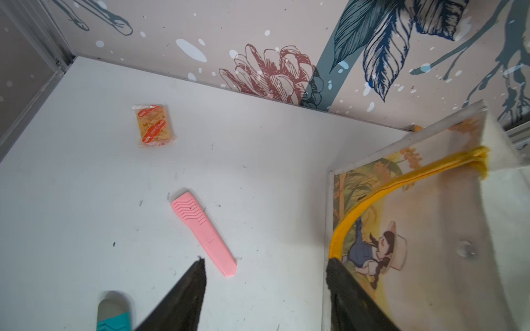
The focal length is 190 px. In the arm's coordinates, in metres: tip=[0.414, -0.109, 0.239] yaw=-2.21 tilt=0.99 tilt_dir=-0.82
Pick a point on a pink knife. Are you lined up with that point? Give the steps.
Pink knife: pixel (204, 233)
Spot straight below the gripper: (226, 268)
Offset right in the picture ≈ -0.038 m
Offset up in the picture ≈ 0.046 m
Picture right, in the arm's axes = (cos(yaw), sin(yaw)) = (cos(-2.21), sin(-2.21)) = (-0.597, -0.803)
Picture up, in the arm's axes = (-sin(yaw), cos(yaw)) = (0.803, -0.597)
Move = offset right × picture right + offset up × picture up = -0.038 × (-0.597, -0.803) + 0.046 × (0.803, -0.597) = (0.060, 0.003) m
Goal = tip + move = (0.414, -0.109) + (0.060, 0.003) = (0.474, -0.106) m
Length of the move = √(0.060² + 0.003²) = 0.060 m
Lined up (within 0.02 m)? 0.060 ≥ 0.02, so no
